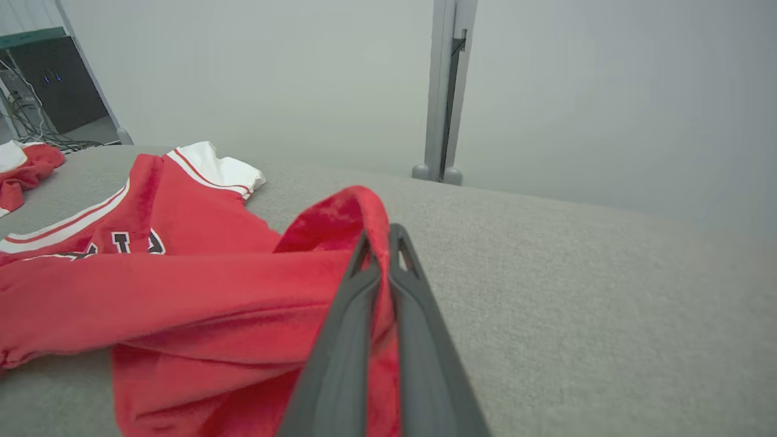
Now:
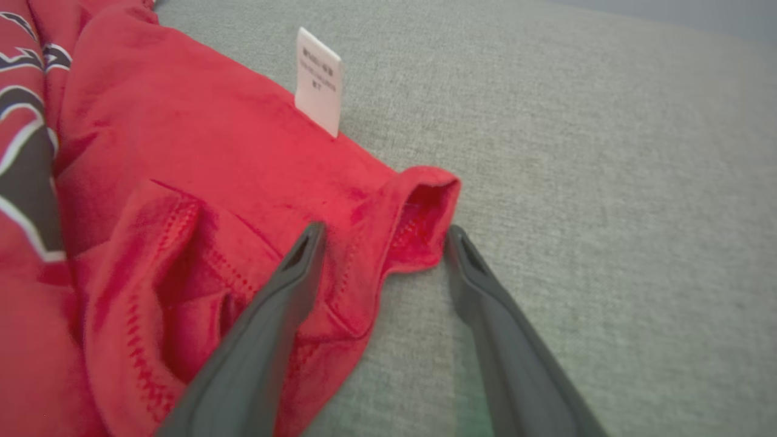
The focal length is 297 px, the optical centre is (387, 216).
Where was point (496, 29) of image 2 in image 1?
[487, 233]
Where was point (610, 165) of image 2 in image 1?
[565, 352]
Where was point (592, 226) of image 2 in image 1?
[551, 402]
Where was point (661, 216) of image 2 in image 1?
[601, 394]
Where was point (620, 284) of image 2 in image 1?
out of view
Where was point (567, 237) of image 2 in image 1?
[534, 410]
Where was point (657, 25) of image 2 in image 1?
[608, 223]
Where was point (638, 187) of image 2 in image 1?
[585, 370]
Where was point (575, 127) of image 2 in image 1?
[541, 320]
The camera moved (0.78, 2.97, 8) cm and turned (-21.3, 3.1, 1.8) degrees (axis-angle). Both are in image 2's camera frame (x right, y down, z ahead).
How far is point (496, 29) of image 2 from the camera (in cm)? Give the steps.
In image 1: (487, 233)
Lens distortion: small
Corrected for the turn = (487, 233) rotated by (21.3, -3.1, -1.8) degrees = (473, 117)
Shift in y = 117 - 29 = 88 px
Pixels from centre = 117 - 216 = -99 px
Depth = (focal length * move down - pixels from centre * move ahead) / shift = (297 * 2.97 - (-99) * 8) / 88 = (882.09 - (-792)) / 88 = 1674.09 / 88 = 19.0 cm
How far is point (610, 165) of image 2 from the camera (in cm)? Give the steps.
In image 1: (565, 352)
Lens distortion: small
Corrected for the turn = (565, 352) rotated by (21.3, -3.1, -1.8) degrees = (532, 227)
Shift in x = 532 - 610 = -78 px
Pixels from centre = 532 - 387 = 145 px
Depth = (focal length * move right - pixels from centre * move ahead) / shift = (297 * 0.78 - 145 * 8) / (-78) = (231.66 - 1160) / (-78) = -928.34 / (-78) = 11.9 cm
